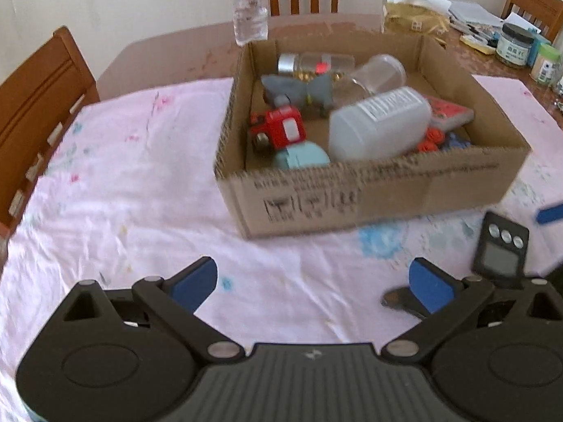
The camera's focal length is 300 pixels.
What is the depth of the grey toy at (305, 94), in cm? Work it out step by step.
Physical size: about 6.9 cm
Opposite edges: (264, 96), (332, 94)
Size in the image = sqrt((332 - 264)^2 + (96 - 94)^2) = 68 px
Depth = focal length * physical size / size in the image = 300 * 6.9 / 68 = 30.4 cm
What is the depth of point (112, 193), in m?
0.273
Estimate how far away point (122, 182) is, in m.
0.283
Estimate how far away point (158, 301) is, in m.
0.077
